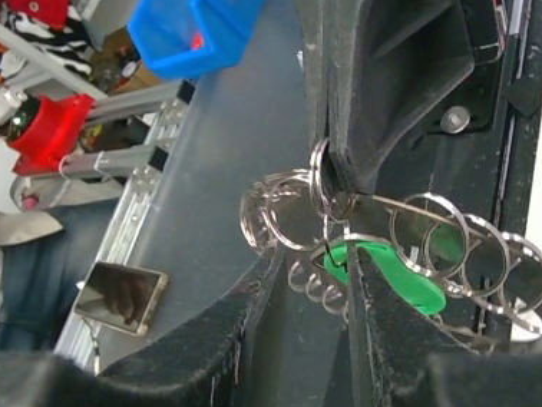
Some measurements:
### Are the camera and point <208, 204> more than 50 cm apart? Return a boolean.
True

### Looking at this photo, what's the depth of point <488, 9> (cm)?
Approximately 17.5 cm.

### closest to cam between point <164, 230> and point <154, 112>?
Point <164, 230>.

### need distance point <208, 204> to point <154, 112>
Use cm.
Approximately 26.9 cm.

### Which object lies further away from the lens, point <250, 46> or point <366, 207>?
Point <250, 46>.

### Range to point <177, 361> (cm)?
Approximately 7.8 cm.

